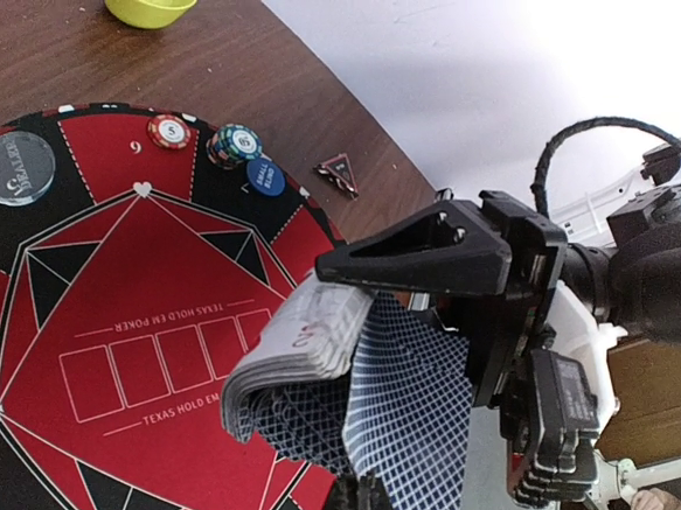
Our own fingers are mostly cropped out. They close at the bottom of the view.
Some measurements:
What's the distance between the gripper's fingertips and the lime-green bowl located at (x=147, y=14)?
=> Approximately 17.7 inches.
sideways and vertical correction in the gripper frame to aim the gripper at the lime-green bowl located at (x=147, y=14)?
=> Left: 8.6 inches, up: 8.7 inches.
